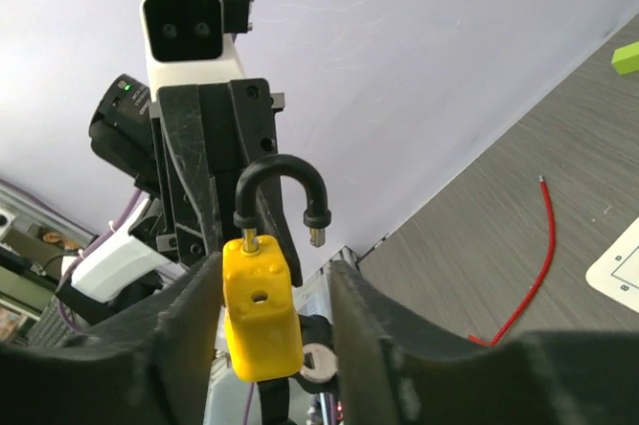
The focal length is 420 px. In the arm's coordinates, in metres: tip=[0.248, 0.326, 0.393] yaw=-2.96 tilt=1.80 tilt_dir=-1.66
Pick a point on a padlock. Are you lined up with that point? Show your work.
Padlock: pixel (262, 307)
Where the gripper would land if it went straight down: (281, 270)
Offset right in the image: about -0.009 m
Offset up in the image: about -0.012 m
Image right, in the arm's axes = (cos(yaw), sin(yaw)) = (cos(-2.96), sin(-2.96)) = (-0.984, -0.181)
Image up, in the arm's axes = (-sin(yaw), cos(yaw)) = (0.181, -0.984)
Move = offset right * image right + offset up * image up = -0.009 * (-0.984, -0.181) + (-0.012) * (0.181, -0.984) = (0.007, 0.013) m
New position = tip + move = (0.248, 0.326) + (0.007, 0.013) = (0.255, 0.339) m
Distance to move = sqrt(0.007^2 + 0.013^2) = 0.015 m
Lined up (within 0.02 m)? 0.015 < 0.02, so yes
